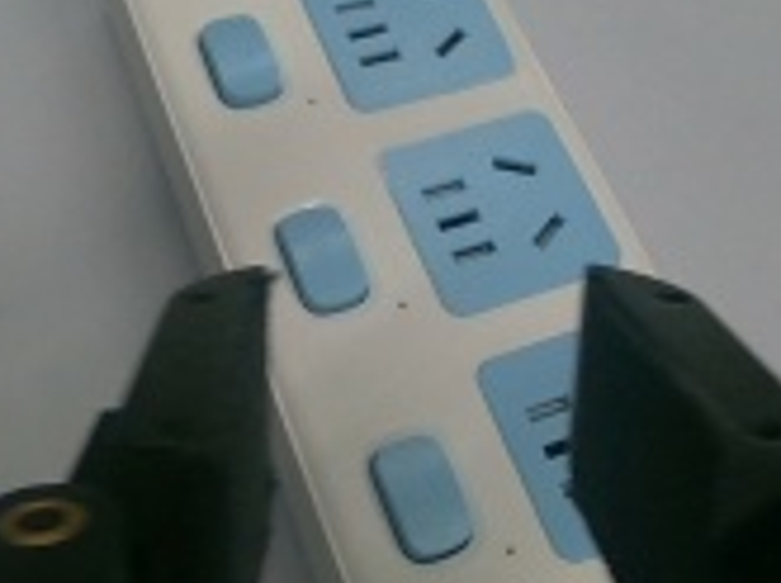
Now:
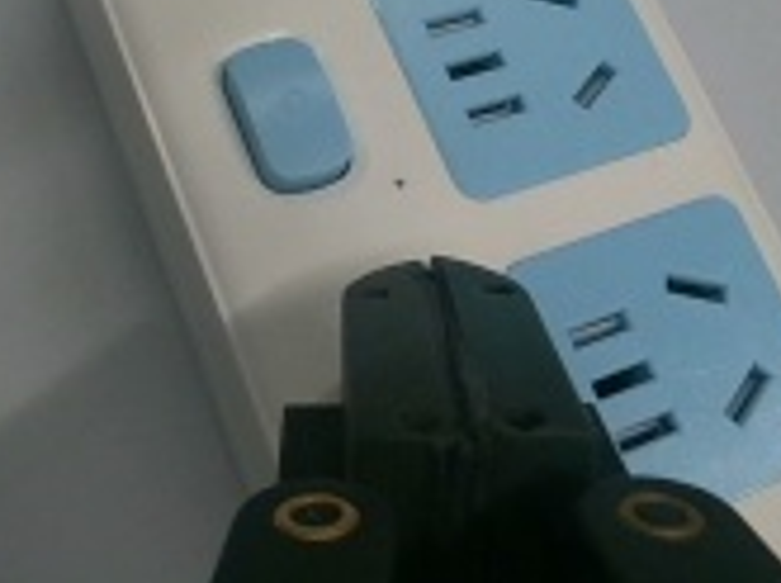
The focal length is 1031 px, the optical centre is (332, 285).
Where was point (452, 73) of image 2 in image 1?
[441, 226]
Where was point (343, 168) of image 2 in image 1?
[361, 296]
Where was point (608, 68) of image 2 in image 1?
[559, 218]
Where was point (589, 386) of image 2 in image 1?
[540, 449]
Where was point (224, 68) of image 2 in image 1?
[278, 228]
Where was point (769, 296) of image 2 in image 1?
hidden
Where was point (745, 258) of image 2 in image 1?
hidden
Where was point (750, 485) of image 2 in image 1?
hidden
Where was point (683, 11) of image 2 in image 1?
[644, 166]
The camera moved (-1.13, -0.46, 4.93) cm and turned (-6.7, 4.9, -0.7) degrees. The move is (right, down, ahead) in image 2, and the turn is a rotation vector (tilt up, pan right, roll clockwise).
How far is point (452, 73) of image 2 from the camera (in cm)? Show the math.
Match in image 1: (441, 226)
Lens distortion: small
With the camera's turn undone = (441, 226) rotated by (6.7, -4.9, 0.7) degrees = (355, 105)
Disparity in x = 355 - 452 = -97 px
Pixels from centre = 355 - 332 = 23 px
Depth = (focal length * move right - pixels from centre * move ahead) / disparity = (1031 * (-1.13) - 23 * 4.93) / (-97) = (-1165.03 - 113.39) / (-97) = -1278.42 / (-97) = 13.2 cm
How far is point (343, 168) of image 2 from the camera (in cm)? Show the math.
Match in image 1: (361, 296)
Lens distortion: small
With the camera's turn undone = (361, 296) rotated by (6.7, -4.9, 0.7) degrees = (273, 175)
Disparity in x = 273 - 343 = -70 px
Pixels from centre = 273 - 332 = -59 px
Depth = (focal length * move right - pixels from centre * move ahead) / disparity = (1031 * (-1.13) - (-59) * 4.93) / (-70) = (-1165.03 - (-290.87)) / (-70) = -874.16 / (-70) = 12.5 cm
